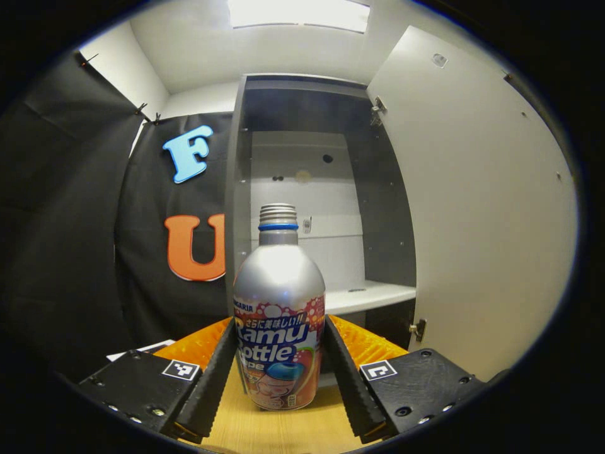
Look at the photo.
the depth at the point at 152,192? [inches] Around 27.8 inches.
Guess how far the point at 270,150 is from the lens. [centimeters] 64.7 centimeters from the camera.
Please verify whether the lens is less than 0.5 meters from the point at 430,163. Yes
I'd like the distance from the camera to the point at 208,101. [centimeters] About 132.1 centimeters from the camera.
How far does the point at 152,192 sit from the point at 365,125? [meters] Roughly 0.899 meters.
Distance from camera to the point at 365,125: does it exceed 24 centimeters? Yes
